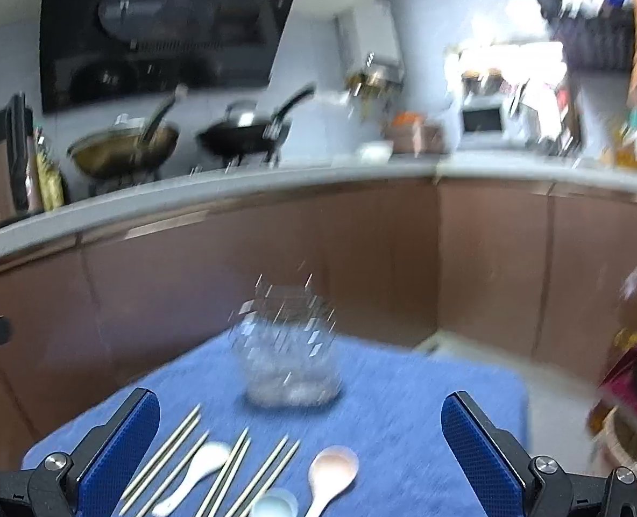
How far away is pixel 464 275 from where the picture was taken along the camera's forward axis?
1.195m

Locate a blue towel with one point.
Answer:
(401, 494)

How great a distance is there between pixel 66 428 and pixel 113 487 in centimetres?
51.4

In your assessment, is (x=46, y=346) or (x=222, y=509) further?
(x=46, y=346)

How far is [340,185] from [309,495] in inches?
29.63

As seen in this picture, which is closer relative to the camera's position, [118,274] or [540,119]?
[118,274]

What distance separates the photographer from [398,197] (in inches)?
41.39

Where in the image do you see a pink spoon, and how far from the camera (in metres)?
(320, 494), 0.279 metres

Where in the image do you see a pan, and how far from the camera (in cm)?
(244, 137), 94.5 cm

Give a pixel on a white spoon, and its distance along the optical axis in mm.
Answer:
(193, 475), 309 mm

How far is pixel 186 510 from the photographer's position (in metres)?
0.261

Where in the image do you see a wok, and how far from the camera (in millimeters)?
[123,148], 688 millimeters

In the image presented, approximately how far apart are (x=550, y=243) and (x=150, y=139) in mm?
1197

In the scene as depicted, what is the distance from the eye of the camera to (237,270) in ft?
2.385

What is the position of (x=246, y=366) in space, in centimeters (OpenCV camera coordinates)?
(-10.1, 15.2, 44.5)

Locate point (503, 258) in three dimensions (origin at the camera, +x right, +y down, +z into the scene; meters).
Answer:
(0.656, -0.015, 1.047)

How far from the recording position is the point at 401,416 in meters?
0.396

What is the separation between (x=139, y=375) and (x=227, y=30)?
3.652ft

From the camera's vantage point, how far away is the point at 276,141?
1.003m

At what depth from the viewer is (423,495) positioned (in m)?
0.264

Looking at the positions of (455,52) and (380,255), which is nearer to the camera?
(380,255)

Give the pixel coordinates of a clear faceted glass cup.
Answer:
(287, 354)

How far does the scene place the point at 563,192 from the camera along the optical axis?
2.693 ft
